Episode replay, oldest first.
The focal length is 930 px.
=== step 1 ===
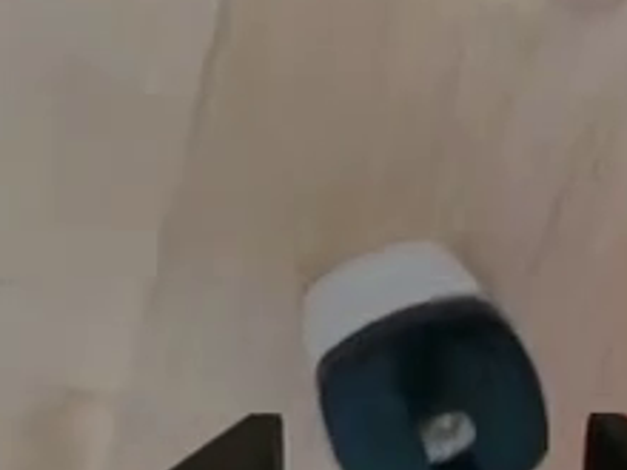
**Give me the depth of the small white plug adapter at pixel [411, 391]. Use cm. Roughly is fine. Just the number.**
11

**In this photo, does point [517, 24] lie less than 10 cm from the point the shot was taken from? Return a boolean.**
false

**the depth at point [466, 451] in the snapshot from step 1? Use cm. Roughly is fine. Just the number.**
11

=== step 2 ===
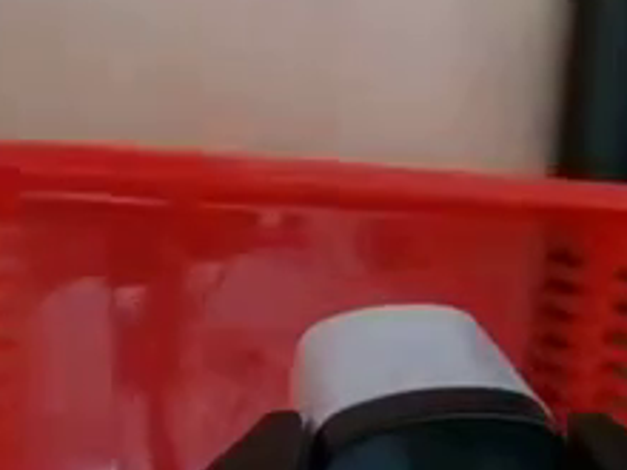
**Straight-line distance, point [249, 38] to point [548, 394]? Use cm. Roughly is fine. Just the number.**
11

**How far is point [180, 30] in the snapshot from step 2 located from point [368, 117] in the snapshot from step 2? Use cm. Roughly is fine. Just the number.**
5

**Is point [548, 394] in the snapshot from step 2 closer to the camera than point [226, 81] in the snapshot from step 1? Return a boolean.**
false

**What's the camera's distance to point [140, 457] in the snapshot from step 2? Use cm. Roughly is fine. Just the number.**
21

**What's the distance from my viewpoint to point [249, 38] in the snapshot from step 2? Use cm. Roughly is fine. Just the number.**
20

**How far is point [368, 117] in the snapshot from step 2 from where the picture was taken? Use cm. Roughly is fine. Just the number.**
21

